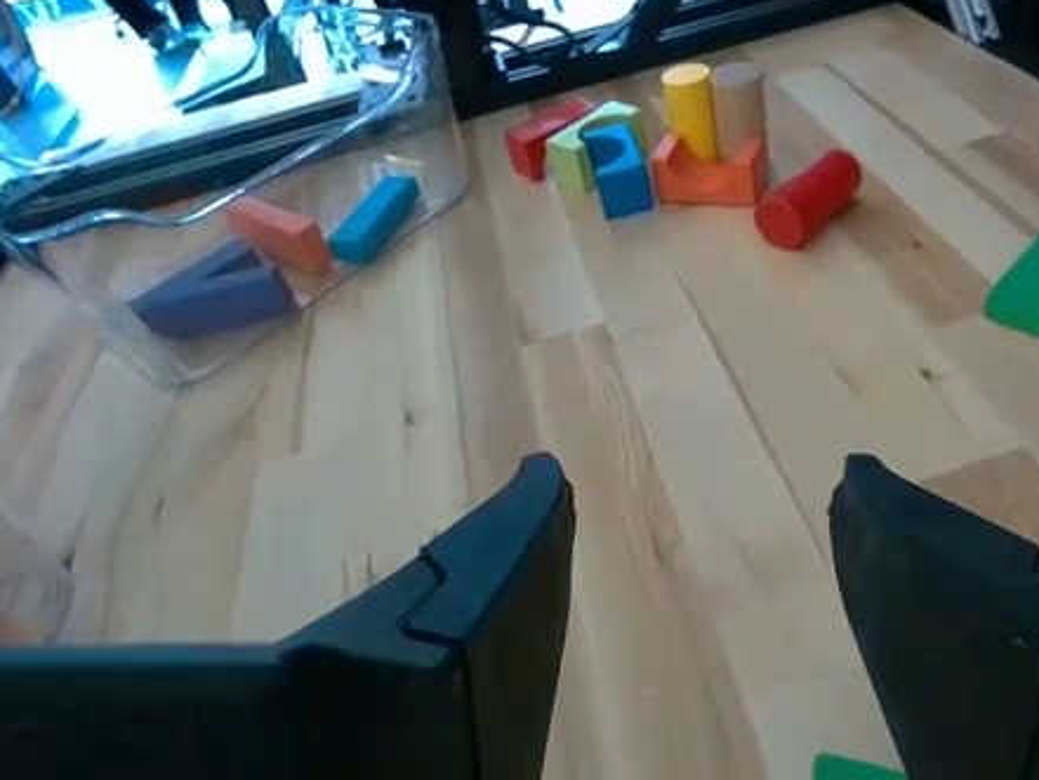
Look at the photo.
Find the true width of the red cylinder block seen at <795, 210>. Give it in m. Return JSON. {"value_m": 0.03}
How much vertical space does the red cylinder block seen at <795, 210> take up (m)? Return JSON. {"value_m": 0.03}
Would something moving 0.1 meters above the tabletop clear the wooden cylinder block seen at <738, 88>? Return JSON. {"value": true}
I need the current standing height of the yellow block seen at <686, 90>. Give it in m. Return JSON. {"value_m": 0.06}
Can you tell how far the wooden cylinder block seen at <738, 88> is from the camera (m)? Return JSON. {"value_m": 0.43}
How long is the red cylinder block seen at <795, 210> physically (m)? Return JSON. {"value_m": 0.06}
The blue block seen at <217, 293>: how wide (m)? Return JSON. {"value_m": 0.04}
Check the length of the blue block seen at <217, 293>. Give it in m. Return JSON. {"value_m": 0.08}
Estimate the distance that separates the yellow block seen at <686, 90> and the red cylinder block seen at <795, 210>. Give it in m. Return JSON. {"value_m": 0.11}
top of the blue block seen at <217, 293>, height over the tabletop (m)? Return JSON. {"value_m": 0.04}
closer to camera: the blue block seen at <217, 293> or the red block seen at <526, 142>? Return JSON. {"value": "blue block"}
